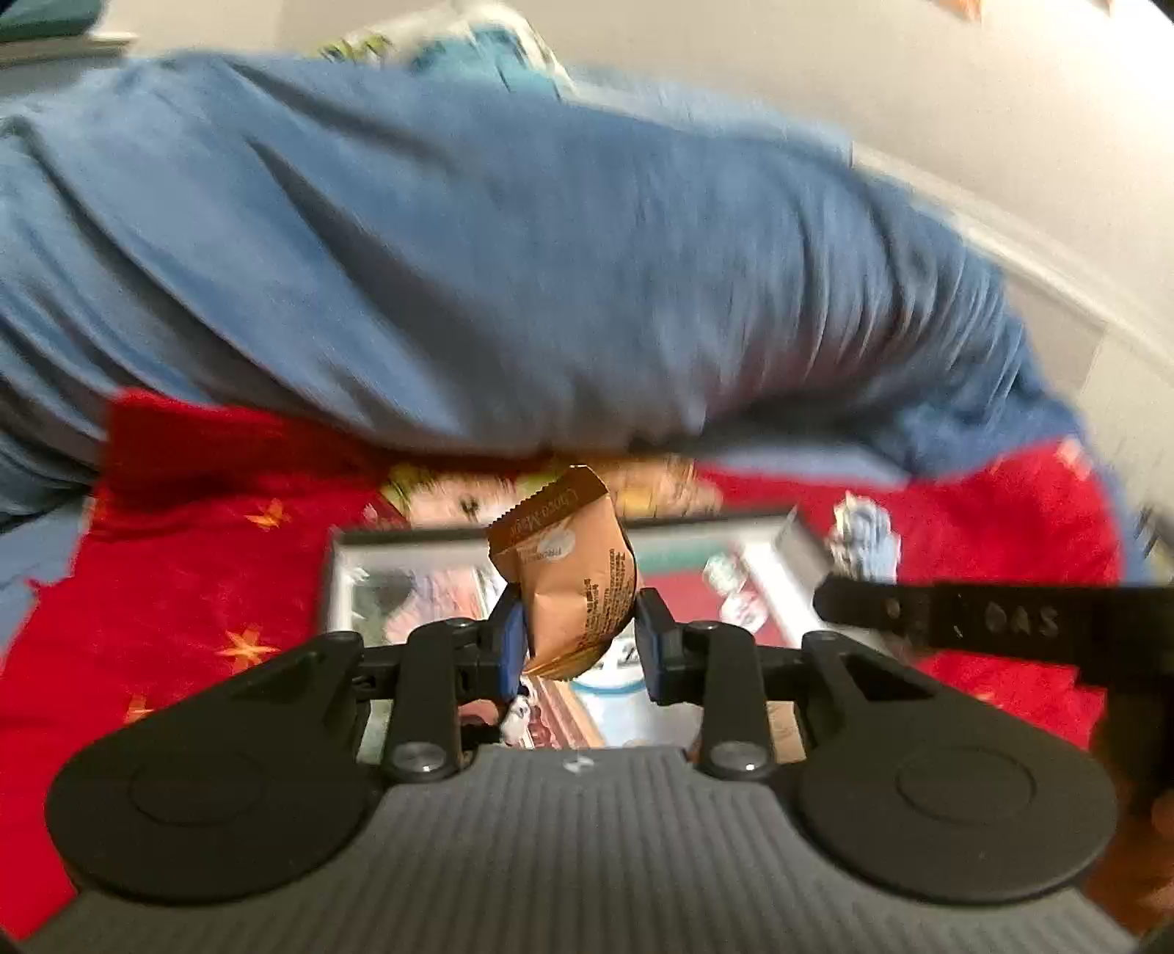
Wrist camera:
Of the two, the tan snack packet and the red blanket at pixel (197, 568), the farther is the red blanket.
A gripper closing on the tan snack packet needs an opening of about 0.03 meters.
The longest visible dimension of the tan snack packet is 0.05 meters.
